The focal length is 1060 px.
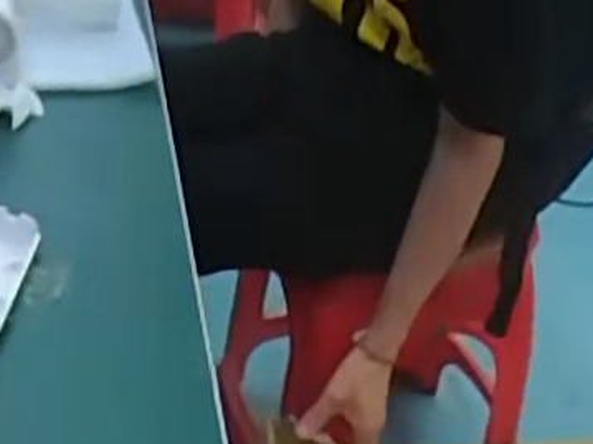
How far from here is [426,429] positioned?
63.09 inches

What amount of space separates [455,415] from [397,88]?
0.740 metres

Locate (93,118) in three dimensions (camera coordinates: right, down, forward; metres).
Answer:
(-0.142, -0.073, 0.732)

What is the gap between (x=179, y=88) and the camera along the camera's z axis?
3.395ft

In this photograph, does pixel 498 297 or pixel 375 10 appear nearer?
pixel 375 10

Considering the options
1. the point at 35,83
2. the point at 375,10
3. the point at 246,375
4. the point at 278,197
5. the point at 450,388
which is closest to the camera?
the point at 35,83

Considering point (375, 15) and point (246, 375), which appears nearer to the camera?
point (375, 15)

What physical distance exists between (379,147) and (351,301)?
0.171m

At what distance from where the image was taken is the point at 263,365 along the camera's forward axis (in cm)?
144.6

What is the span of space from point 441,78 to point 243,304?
20.02 inches

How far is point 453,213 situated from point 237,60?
0.275 metres

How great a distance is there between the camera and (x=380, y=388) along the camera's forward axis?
108.6 centimetres

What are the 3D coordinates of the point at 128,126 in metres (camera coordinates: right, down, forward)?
(-0.120, -0.068, 0.747)

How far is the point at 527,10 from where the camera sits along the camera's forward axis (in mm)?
1031

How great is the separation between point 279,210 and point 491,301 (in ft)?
0.805

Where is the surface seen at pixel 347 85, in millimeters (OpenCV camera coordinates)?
(49, -132, 1031)

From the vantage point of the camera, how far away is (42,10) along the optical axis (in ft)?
2.475

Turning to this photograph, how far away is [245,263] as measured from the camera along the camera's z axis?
3.901 feet

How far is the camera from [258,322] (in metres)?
1.478

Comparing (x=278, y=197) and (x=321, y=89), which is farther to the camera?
(x=278, y=197)

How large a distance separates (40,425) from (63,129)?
200mm

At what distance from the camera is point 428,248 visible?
1.009 meters

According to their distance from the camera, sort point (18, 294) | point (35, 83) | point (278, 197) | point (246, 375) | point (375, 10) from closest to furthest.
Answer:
point (18, 294)
point (35, 83)
point (375, 10)
point (278, 197)
point (246, 375)
